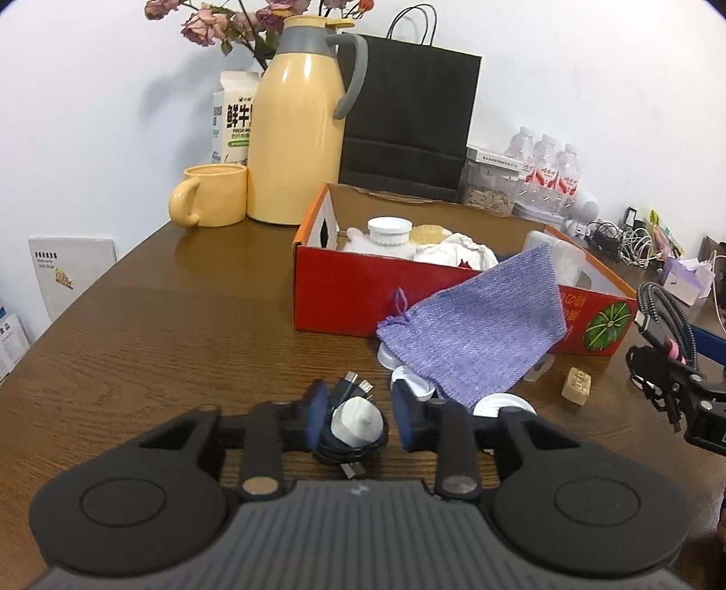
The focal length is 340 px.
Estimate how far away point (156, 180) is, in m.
0.656
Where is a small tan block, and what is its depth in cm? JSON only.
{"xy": [576, 390], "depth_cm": 21.9}
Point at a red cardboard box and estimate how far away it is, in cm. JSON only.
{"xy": [344, 292], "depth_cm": 23.9}
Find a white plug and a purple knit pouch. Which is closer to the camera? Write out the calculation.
White plug: at (356, 425), depth ≈ 15.4 cm
Purple knit pouch: at (477, 335), depth ≈ 24.8 cm
Comparison: 15.4 < 24.8
Closer: white plug
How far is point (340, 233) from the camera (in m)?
0.448
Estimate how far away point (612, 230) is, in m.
0.660
